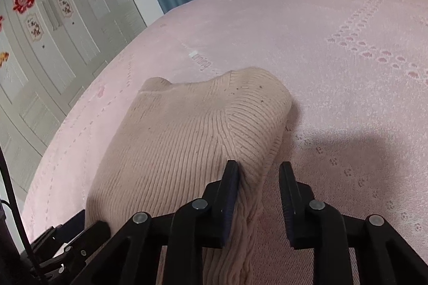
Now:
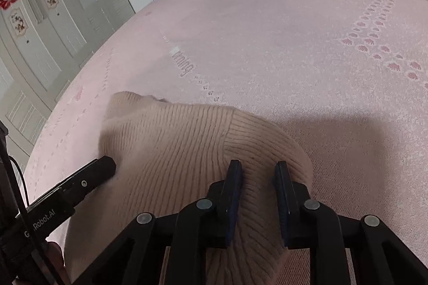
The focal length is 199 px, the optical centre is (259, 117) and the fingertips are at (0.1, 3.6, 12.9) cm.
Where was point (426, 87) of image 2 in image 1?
[393, 66]
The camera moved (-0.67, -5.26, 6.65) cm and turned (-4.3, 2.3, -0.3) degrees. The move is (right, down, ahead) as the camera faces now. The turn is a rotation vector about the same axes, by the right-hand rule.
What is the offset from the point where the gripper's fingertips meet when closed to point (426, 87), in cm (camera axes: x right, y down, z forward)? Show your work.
Match in image 1: (393, 66)
Lens distortion: too large to triangulate
Depth ~ 16.1 cm
Right of the camera ~ 18.5 cm
Down from the camera ~ -3.3 cm
Offset = (right, down, depth) - fingertips = (18.5, -3.3, 16.1) - (0.1, 3.6, 12.9) = (18.4, -6.9, 3.2) cm
Would closing now pinch that exact spot? no
